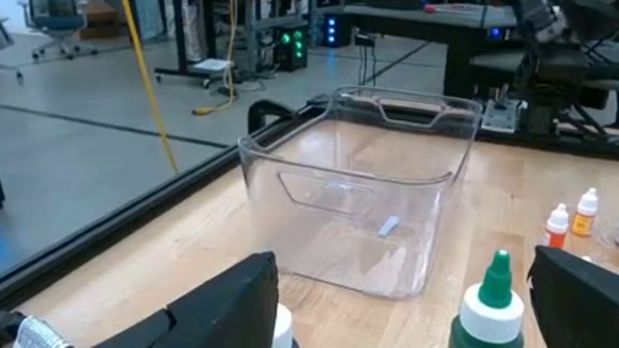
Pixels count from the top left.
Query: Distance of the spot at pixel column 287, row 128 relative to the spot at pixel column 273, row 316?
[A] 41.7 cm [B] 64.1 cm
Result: B
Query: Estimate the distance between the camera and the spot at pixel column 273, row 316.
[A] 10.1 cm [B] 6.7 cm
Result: A
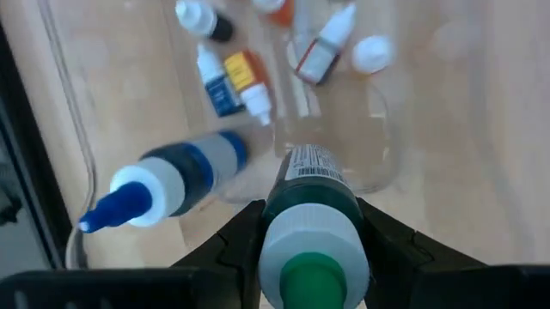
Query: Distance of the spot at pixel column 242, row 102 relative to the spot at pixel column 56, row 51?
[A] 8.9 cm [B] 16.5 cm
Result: B
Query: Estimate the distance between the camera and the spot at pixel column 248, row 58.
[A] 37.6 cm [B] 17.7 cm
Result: B
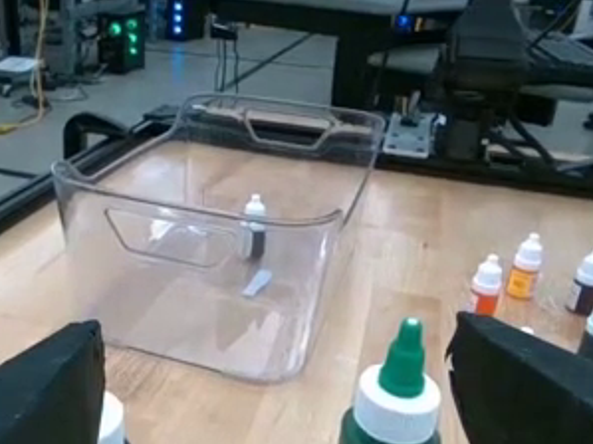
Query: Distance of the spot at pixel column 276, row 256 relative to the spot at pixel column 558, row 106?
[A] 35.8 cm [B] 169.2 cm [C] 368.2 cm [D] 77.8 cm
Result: D
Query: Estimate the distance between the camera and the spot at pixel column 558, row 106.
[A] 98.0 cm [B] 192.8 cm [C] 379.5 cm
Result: A
